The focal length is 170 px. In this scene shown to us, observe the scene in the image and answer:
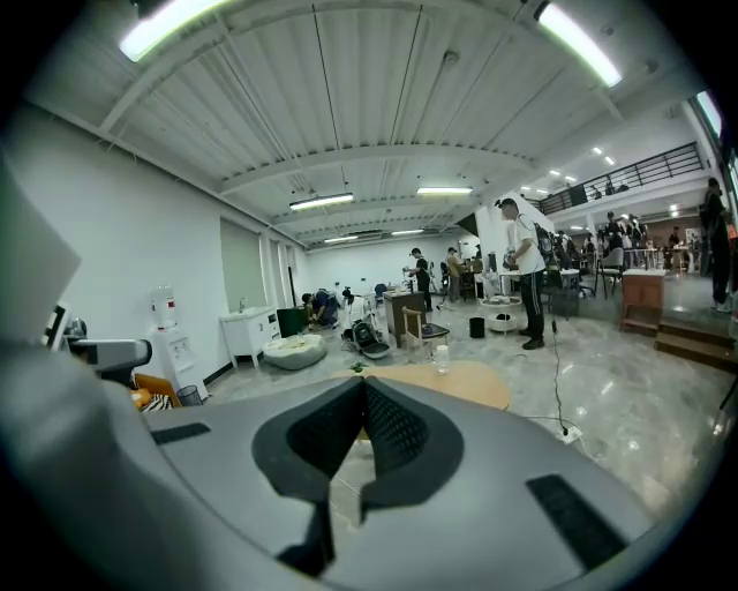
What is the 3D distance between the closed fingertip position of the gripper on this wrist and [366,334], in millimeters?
2448

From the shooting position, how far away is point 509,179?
2.75m

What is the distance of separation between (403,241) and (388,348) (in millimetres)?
3830

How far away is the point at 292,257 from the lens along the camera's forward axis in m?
5.10

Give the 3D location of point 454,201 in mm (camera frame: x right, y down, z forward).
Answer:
(2320, -2349, 4004)

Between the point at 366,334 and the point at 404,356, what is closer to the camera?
the point at 404,356

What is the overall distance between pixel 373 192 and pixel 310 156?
1.77 metres

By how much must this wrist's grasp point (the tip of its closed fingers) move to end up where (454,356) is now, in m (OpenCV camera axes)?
(1.080, 0.735, 1.810)

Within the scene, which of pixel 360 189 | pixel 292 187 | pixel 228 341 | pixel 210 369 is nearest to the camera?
pixel 210 369

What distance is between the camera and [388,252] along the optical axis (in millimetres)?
5257

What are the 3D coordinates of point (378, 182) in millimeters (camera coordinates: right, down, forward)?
(248, -2145, 3144)

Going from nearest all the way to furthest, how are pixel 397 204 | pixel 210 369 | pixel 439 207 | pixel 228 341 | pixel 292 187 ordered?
pixel 210 369
pixel 228 341
pixel 292 187
pixel 397 204
pixel 439 207

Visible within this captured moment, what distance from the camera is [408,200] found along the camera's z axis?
397.3 centimetres

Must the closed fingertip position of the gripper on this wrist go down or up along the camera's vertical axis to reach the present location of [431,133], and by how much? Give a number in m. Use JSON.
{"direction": "up", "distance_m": 2.196}

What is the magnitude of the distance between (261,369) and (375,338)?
5.623 ft

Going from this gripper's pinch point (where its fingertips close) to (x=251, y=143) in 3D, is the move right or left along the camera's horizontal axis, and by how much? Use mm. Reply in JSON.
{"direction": "left", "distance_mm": 1409}

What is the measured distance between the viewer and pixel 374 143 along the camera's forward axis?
2010 millimetres

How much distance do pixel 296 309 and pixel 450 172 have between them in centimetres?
424.7

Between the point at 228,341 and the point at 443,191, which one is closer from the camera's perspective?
the point at 228,341

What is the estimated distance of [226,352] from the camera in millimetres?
2185

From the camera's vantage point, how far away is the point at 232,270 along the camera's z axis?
9.165 feet

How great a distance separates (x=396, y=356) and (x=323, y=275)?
381.8cm

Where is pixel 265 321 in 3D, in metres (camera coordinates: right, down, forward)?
(-1.723, 0.522, 2.740)

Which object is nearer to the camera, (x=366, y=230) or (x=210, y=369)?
(x=210, y=369)

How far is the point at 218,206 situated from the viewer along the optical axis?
7.467ft

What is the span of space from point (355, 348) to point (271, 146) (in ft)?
10.24

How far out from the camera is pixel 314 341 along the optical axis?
252.4cm
